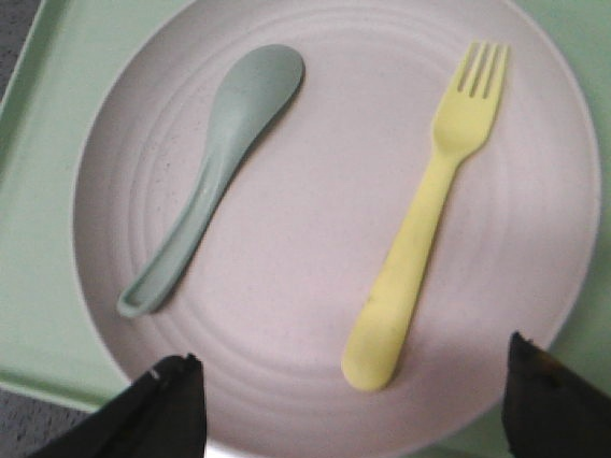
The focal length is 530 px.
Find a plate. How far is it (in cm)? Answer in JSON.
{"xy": [269, 298], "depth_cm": 24.1}
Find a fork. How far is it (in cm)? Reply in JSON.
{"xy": [465, 117], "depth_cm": 24.2}
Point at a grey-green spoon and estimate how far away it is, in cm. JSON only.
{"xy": [254, 91], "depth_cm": 25.5}
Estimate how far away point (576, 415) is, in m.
0.084
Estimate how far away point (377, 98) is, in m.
0.257
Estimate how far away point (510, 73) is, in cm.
23.6
